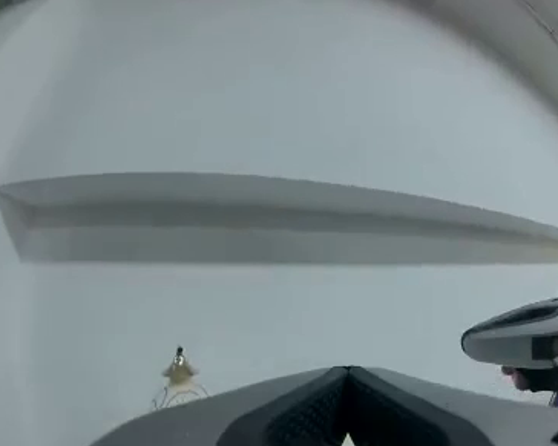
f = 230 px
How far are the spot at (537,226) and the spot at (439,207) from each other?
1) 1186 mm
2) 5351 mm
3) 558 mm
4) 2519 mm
3
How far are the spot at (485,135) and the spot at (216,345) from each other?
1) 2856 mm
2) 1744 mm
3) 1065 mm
3
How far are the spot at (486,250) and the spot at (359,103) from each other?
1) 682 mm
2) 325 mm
1
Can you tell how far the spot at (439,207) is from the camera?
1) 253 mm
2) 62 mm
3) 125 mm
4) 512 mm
4
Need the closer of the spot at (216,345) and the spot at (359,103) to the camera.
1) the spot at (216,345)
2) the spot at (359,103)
1
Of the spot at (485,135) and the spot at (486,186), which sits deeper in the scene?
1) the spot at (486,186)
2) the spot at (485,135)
2
